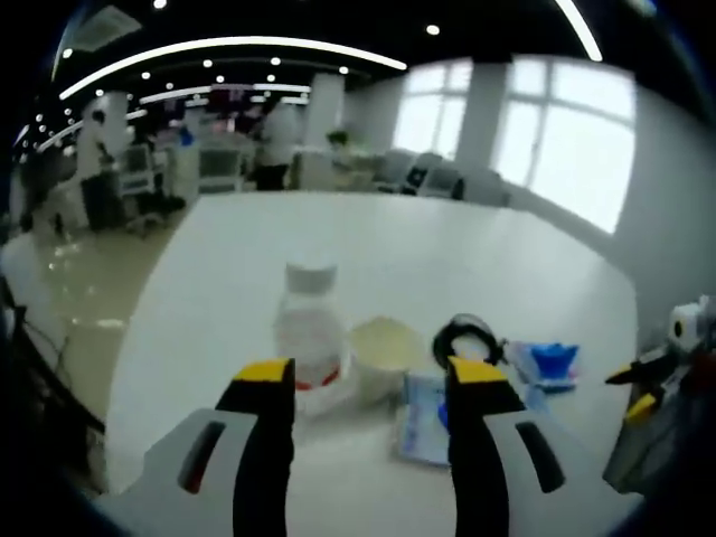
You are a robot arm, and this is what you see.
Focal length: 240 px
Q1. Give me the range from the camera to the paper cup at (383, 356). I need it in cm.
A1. 20.5 cm, roughly.

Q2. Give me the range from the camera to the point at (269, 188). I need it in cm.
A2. 236.2 cm, roughly.

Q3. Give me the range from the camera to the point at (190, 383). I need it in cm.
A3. 18.9 cm, roughly.

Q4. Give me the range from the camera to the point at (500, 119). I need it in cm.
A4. 219.9 cm, roughly.

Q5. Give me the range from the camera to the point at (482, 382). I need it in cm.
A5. 7.8 cm, roughly.

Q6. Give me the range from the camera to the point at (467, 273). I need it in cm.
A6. 53.6 cm, roughly.

